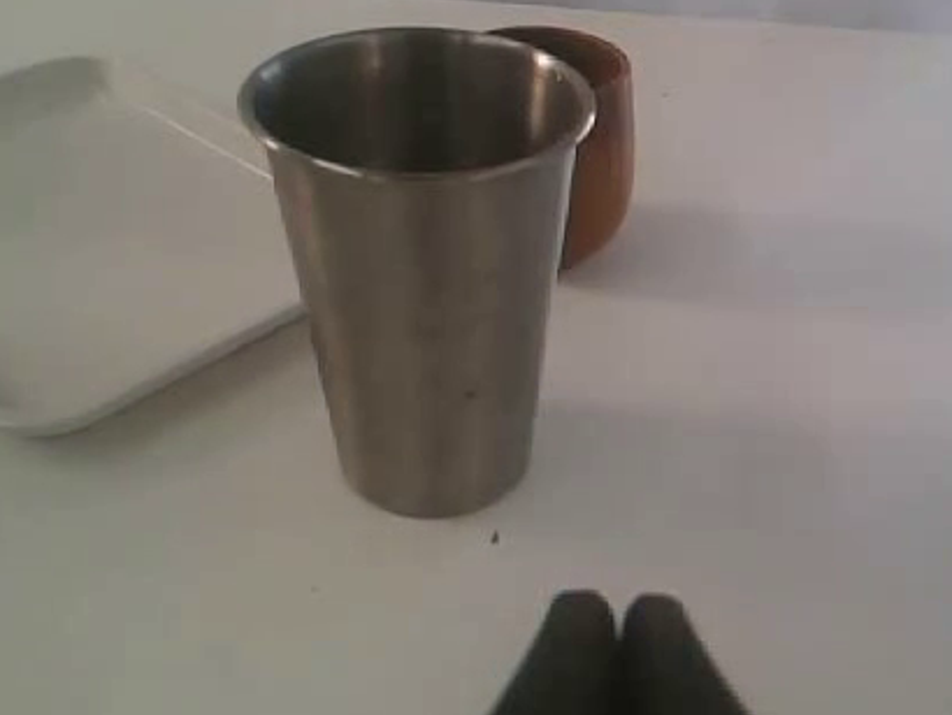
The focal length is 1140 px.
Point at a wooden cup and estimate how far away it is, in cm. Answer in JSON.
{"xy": [604, 177], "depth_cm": 44.2}
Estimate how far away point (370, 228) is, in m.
0.266
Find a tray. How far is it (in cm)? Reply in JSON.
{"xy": [29, 247], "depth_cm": 45.6}
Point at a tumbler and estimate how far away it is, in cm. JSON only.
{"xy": [426, 272], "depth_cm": 27.5}
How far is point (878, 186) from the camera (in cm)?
54.2
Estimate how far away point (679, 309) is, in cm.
44.8
